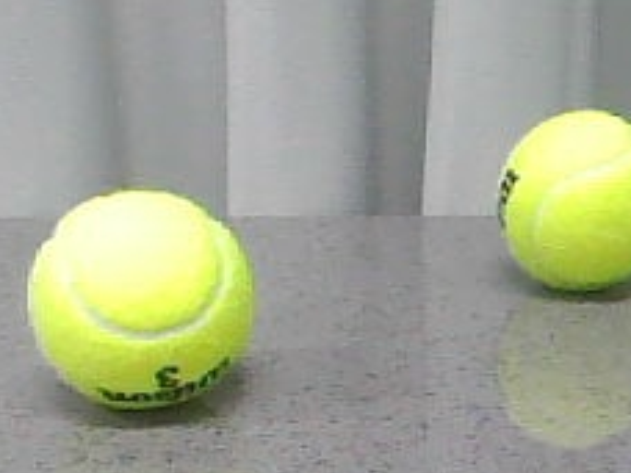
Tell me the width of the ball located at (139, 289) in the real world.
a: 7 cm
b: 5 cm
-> a
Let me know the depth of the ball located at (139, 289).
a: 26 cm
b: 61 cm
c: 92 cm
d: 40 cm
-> d
